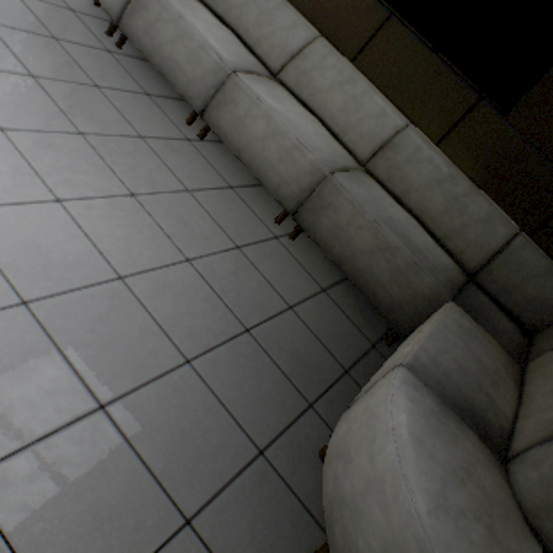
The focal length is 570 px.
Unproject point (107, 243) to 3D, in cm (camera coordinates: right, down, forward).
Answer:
(-79, -18, 282)

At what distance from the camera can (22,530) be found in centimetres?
176

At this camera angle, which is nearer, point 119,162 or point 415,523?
point 415,523

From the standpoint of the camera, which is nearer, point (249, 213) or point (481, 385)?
point (481, 385)

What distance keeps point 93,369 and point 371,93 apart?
10.1 ft

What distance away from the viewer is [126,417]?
222 cm

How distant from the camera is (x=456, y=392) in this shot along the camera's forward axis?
103 inches

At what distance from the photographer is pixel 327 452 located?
2497 millimetres

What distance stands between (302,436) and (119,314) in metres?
1.00

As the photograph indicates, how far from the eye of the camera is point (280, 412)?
2.77m

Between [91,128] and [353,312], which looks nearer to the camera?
[91,128]

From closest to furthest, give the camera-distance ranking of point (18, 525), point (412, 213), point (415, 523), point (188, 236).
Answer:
point (18, 525)
point (415, 523)
point (188, 236)
point (412, 213)

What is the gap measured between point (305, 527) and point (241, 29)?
381 cm

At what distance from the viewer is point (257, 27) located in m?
4.56

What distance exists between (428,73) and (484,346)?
224cm

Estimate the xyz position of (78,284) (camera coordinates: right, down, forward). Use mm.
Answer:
(-815, 13, 2527)

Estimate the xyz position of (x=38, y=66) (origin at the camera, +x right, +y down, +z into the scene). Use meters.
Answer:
(-1.45, -1.32, 3.56)

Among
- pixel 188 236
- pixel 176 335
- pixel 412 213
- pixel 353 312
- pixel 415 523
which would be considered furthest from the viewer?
pixel 412 213

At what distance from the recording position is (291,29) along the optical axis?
14.8 feet

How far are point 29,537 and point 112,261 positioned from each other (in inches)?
50.5

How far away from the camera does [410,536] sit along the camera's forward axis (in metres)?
1.90

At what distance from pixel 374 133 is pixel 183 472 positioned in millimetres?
2964

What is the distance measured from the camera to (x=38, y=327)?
225cm
